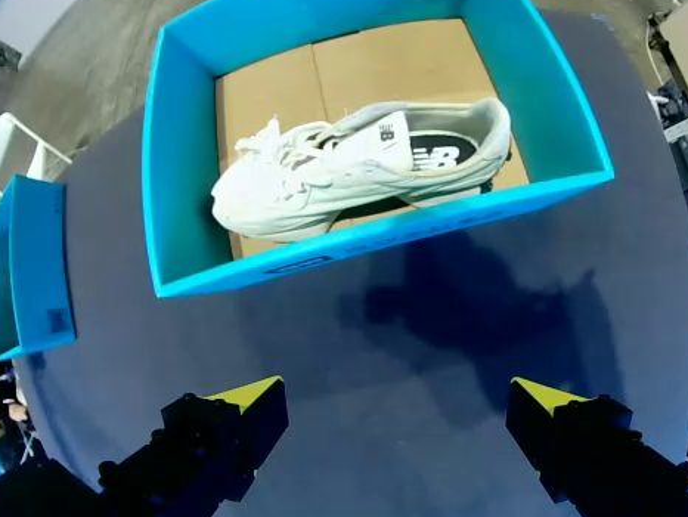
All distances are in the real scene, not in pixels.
Input: Determine the distance from the spot at (477,275) to the spot at (332,411).
Output: I'd say 22.7 cm.
Input: Taking 50 cm as the threshold, is the spot at (294,30) beyond it from the camera? Write 1 for yes and 0 for no.
Output: 0
Input: Is the spot at (659,327) nearer than 10 cm to the camera or not? Write 1 for yes and 0 for no.
Output: 0
Input: What's the spatial distance between the spot at (152,307) and the spot at (659,327)?
Output: Best guess: 72.6 cm.
Input: Please give distance of the spot at (294,30) from the spot at (521,101).
Output: My estimate is 28.7 cm.
